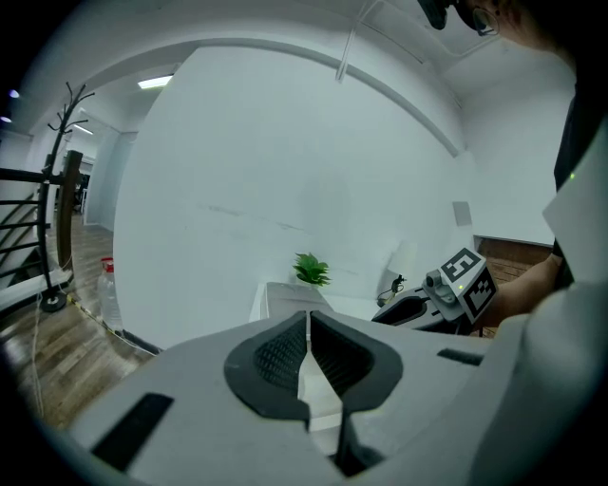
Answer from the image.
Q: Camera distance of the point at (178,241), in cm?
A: 55.2 centimeters
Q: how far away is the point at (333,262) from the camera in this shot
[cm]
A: 72.1 centimeters
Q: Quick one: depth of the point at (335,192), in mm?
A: 677 millimeters
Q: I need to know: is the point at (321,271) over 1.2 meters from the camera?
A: no
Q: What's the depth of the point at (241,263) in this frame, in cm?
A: 62.7 centimeters
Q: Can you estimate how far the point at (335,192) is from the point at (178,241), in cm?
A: 80.4 centimeters
